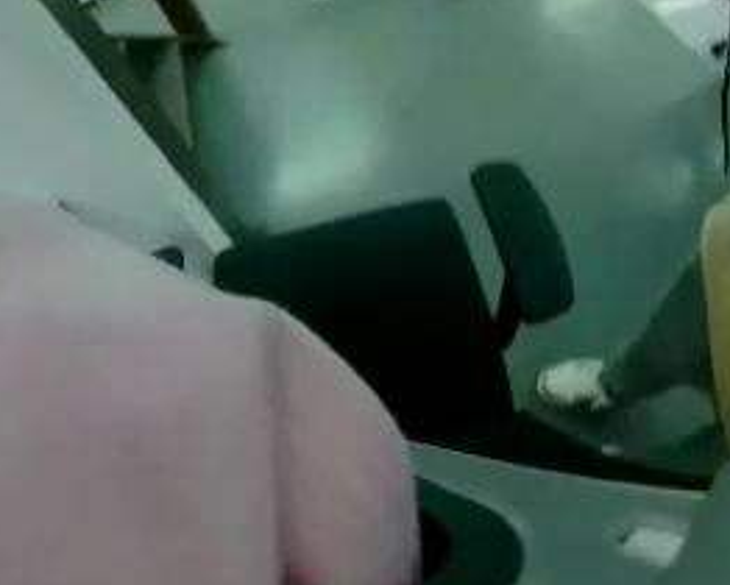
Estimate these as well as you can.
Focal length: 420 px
**Question:** For my depth test, please say which of the surface at (165,210) and the surface at (539,115) is the farther object.
**Answer:** the surface at (539,115)

**Question:** How far is the surface at (1,48) from me, looking through this camera?
**Answer:** roughly 13.1 inches

**Question:** the surface at (544,213) or the surface at (160,165) nearer to camera
**Answer:** the surface at (544,213)

**Question:** What distance separates the surface at (268,168) from the surface at (1,48)?
**Answer:** roughly 48.5 inches

**Question:** Given the surface at (268,168) and the surface at (213,240), return the one farther from the camera.
**Answer:** the surface at (268,168)

